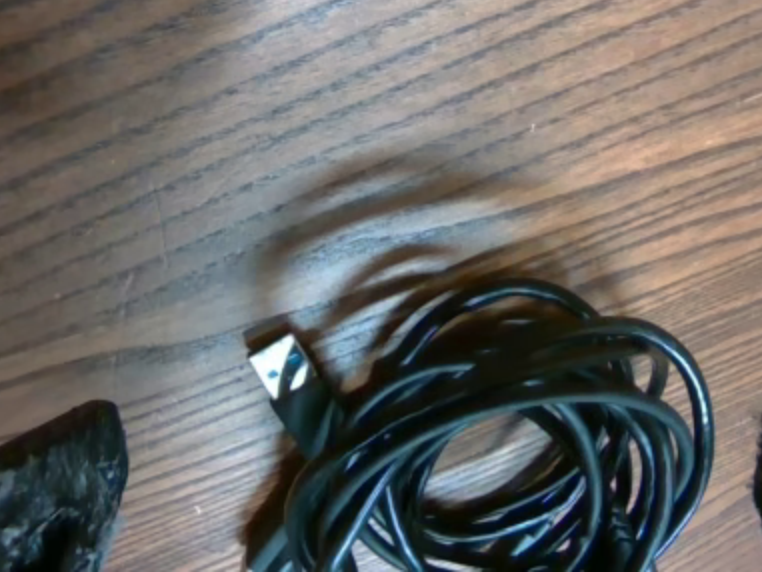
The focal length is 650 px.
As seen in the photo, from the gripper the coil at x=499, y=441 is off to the right.
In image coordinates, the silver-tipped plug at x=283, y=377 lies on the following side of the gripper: left.
